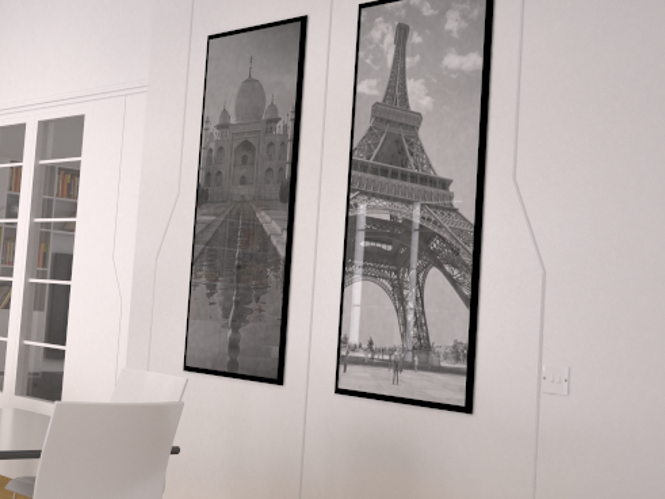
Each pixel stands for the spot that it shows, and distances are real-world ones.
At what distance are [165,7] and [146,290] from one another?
1597 millimetres

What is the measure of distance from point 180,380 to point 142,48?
2.86 meters

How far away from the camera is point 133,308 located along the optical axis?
21.8 feet

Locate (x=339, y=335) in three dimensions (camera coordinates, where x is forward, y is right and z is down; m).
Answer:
(5.44, 0.03, 0.39)

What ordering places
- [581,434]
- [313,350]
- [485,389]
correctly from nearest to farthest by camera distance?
[581,434] → [485,389] → [313,350]

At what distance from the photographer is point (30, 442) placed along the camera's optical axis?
4.12 metres

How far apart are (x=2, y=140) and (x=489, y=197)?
15.2 ft

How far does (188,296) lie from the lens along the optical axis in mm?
6282

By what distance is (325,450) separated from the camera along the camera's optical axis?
5.46 metres

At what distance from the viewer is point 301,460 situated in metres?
5.58

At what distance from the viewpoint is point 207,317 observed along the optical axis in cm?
614

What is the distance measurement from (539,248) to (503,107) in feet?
1.98

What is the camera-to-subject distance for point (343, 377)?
17.7 ft

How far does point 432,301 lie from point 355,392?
597 mm

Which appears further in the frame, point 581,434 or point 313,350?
point 313,350

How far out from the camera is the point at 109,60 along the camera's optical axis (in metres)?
7.37

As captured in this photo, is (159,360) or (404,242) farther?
(159,360)

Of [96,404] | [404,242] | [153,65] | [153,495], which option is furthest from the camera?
[153,65]

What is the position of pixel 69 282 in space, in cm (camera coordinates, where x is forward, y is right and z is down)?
(755, -167, 21)

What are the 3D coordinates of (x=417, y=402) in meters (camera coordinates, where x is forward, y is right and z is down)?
(5.08, 0.35, 0.63)

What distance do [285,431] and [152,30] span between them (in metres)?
2.49

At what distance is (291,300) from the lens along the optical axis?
5707mm

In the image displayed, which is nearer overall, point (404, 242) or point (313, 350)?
point (404, 242)
